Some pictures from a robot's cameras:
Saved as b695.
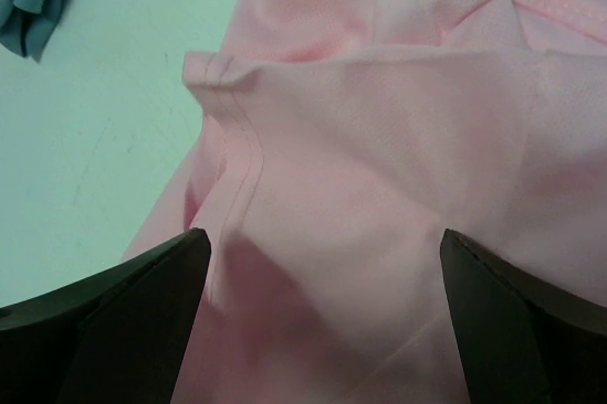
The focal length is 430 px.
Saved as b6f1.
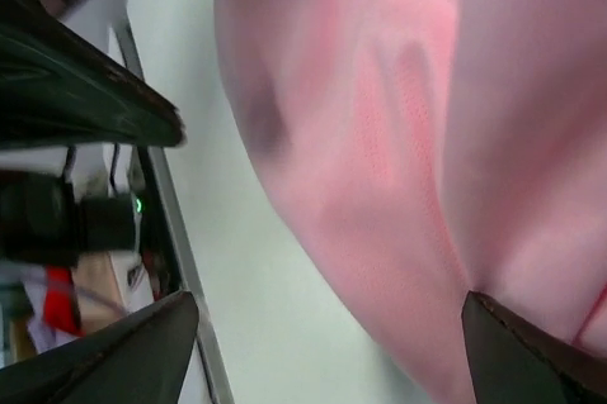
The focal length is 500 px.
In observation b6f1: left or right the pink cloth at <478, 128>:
Right
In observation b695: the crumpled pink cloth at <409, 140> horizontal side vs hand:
Right
